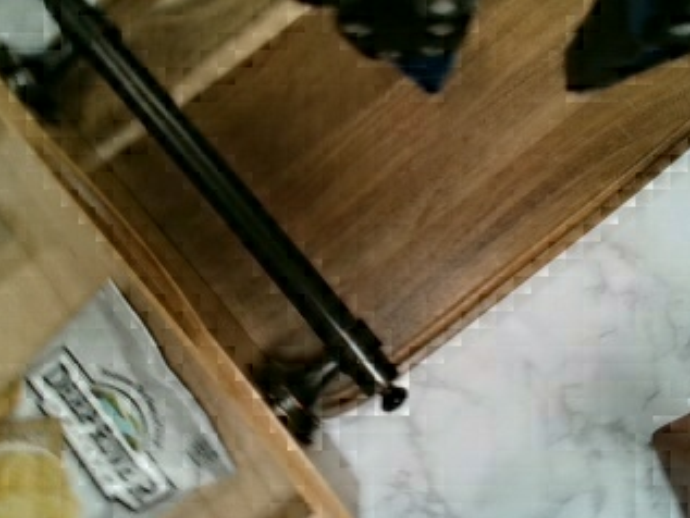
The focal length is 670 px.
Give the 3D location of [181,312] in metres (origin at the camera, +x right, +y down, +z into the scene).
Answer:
(-0.080, 0.026, 0.333)

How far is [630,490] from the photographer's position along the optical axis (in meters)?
0.414

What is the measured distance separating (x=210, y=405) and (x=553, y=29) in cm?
32.1

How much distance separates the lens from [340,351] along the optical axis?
0.349m

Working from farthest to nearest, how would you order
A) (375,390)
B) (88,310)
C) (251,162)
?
(251,162) → (88,310) → (375,390)

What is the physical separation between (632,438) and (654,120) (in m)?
0.204

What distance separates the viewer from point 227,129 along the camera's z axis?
1.428 feet

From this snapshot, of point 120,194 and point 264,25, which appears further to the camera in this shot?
point 264,25

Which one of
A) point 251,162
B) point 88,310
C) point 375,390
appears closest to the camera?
point 375,390

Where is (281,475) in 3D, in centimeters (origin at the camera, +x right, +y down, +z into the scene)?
(-3.8, 13.1, 41.1)

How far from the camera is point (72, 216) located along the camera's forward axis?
41.6 cm

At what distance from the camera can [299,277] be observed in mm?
353

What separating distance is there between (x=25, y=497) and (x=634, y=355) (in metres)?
0.361

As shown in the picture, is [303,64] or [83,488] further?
[303,64]

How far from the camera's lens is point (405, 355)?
0.419 m

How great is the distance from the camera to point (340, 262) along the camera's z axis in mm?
426

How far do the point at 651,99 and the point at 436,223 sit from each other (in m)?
0.163

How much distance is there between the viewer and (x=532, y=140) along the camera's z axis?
1.405 feet

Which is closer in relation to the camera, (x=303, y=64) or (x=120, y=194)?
(x=120, y=194)

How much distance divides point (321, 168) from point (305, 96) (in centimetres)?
4.8

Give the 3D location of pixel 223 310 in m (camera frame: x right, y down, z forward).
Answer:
(-0.073, 0.031, 0.408)

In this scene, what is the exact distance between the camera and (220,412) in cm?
39.7

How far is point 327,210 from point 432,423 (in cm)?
15.1
